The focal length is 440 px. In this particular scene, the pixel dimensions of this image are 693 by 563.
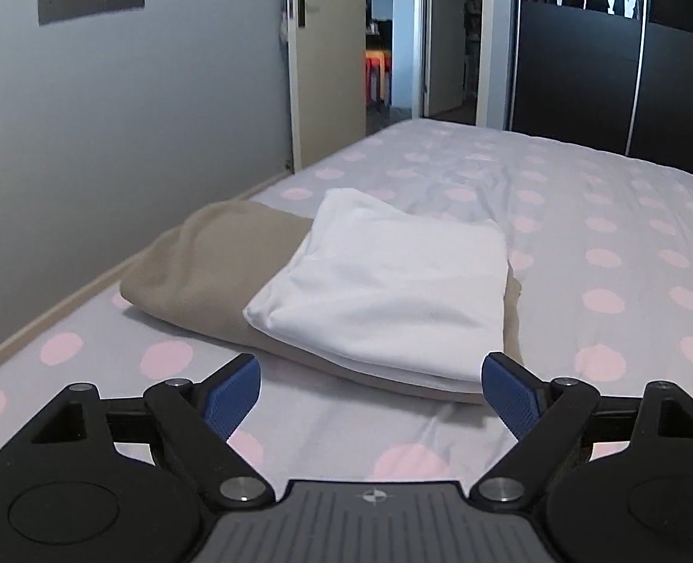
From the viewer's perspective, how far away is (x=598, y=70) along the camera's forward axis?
6.105 ft

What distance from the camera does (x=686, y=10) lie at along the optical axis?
4.568 feet

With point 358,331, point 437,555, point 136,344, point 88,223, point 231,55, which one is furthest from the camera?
point 231,55

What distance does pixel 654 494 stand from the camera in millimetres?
50

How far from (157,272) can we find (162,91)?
1.24m

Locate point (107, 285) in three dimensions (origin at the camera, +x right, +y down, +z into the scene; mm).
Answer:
(-904, 27, 1482)

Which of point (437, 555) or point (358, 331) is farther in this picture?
point (358, 331)

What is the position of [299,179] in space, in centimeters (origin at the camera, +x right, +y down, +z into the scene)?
(-11.7, -24.8, 105.5)

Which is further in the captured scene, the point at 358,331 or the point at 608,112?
the point at 608,112

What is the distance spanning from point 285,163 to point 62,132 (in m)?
1.26

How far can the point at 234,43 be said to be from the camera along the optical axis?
5.499 ft

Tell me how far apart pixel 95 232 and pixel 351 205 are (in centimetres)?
125.2

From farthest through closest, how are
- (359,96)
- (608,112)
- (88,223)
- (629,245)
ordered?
(359,96), (608,112), (88,223), (629,245)

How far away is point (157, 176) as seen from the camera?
1.61 m

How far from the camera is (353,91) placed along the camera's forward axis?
265.0 centimetres

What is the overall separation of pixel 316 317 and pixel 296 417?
106 millimetres

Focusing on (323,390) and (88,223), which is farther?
(88,223)

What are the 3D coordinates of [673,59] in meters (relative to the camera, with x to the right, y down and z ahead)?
(1.675, -1.130, 1.573)

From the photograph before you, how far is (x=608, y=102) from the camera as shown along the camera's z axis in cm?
191.7

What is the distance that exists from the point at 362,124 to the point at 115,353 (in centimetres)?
268.7

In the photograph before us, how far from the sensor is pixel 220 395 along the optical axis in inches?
4.38

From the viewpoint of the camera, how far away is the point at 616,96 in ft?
6.14

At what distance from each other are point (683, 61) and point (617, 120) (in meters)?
0.53
